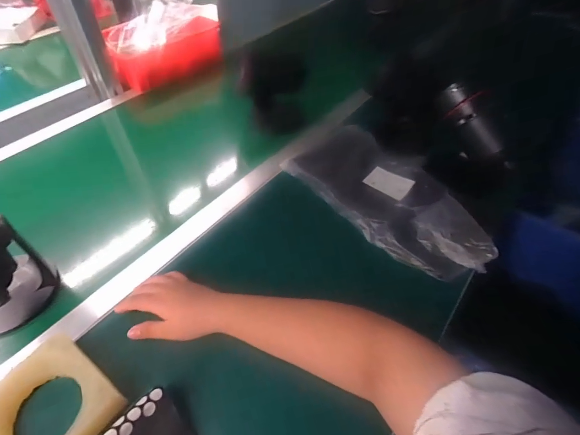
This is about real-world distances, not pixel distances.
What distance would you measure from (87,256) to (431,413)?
1.111 meters

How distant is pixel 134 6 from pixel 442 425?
1419 millimetres

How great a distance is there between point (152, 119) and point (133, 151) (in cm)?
10.9

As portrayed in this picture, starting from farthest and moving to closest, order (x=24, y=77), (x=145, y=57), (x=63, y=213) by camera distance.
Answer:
1. (x=24, y=77)
2. (x=63, y=213)
3. (x=145, y=57)

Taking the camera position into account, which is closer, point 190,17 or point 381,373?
point 381,373

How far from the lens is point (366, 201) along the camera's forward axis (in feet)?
1.724

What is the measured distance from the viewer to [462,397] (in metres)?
0.247

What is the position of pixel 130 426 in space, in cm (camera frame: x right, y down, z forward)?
(-15.2, 19.9, 30.0)

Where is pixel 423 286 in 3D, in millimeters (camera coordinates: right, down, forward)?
(182, 95, 458)

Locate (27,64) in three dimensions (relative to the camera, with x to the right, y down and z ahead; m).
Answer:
(-1.083, -0.630, 1.287)

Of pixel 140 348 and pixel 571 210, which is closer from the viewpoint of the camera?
pixel 140 348

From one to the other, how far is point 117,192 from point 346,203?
86.5 cm

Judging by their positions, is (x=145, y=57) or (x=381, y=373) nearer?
(x=381, y=373)

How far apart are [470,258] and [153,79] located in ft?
2.629

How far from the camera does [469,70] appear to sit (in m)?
0.668

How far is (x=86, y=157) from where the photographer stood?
3.178 feet

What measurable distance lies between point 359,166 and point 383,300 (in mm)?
233

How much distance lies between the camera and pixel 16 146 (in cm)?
64.9

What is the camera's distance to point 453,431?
24.3 centimetres

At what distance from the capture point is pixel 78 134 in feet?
3.019

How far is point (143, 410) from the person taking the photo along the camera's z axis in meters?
0.313

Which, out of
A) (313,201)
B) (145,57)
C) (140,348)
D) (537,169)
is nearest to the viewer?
(140,348)

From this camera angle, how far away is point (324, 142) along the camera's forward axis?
59.0 centimetres
